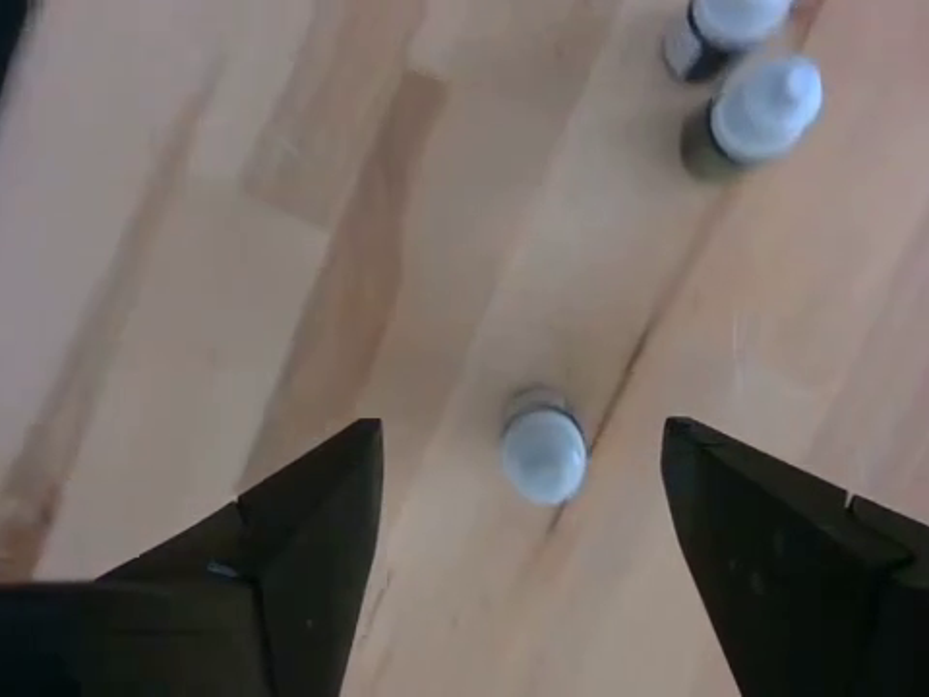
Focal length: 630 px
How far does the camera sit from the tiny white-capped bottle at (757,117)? The tiny white-capped bottle at (757,117) sits about 11.8 cm away.
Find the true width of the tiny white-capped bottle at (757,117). 1.7 cm wide.
